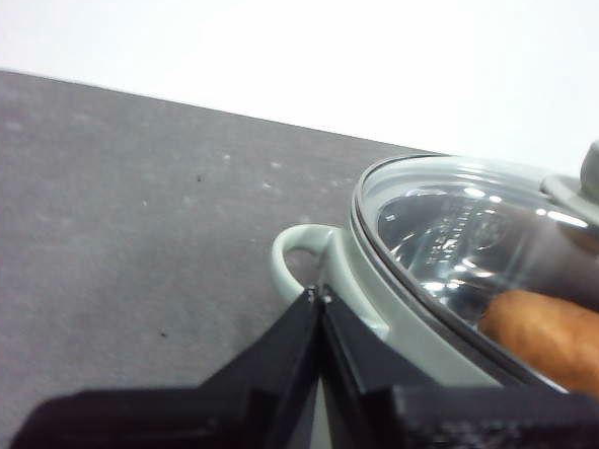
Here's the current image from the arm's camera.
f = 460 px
Prompt: How far from the tips of my gripper is the steamer at 392,317 (centimetres)? Answer in a sentence.
Response: It measures 4.5 cm.

Prompt: quick check: the lid at 463,237 left or right of the tool tip
Tell me briefly.
Response: Going by the photo, right.

Prompt: How far are the pincers' tips from the potato at 565,343 (centimetres)? Tell me briefly.
Response: 16.8 cm.

Prompt: Distance the end effector must still advance to draw even with the lid at 463,237 (centimetres)? Answer in a sentence.
Response: The lid at 463,237 is 17.9 cm ahead.

